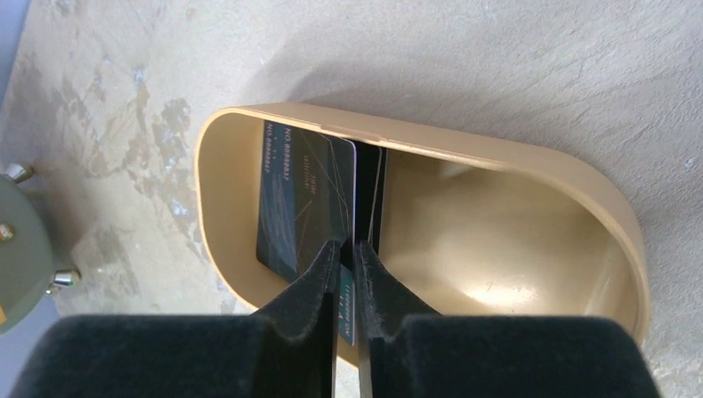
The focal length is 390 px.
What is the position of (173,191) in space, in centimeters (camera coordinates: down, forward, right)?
(-0.5, 30.1, -13.9)

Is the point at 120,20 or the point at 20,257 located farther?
the point at 20,257

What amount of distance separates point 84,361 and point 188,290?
33.2 centimetres

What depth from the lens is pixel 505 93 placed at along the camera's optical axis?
14.1 centimetres

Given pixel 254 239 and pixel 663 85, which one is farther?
pixel 254 239

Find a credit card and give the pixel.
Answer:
(346, 313)

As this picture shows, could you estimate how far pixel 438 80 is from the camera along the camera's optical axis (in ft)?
0.506

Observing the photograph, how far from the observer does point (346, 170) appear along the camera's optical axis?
0.486 ft

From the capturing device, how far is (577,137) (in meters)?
0.131

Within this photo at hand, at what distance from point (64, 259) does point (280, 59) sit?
0.520m

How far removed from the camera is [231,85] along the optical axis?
0.747 ft

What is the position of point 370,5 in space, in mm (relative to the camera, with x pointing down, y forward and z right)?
(-81, 163, 8)

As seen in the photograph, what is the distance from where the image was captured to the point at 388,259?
187 millimetres

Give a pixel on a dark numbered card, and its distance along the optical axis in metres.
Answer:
[303,203], 0.176 metres

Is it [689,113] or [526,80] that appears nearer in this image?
[689,113]

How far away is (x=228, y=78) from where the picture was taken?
0.228 meters

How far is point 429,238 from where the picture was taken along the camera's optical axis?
17.2 cm

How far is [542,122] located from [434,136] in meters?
0.039

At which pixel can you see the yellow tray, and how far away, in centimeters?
(501, 152), 11.7 centimeters

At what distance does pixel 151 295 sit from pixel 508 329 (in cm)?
42.1
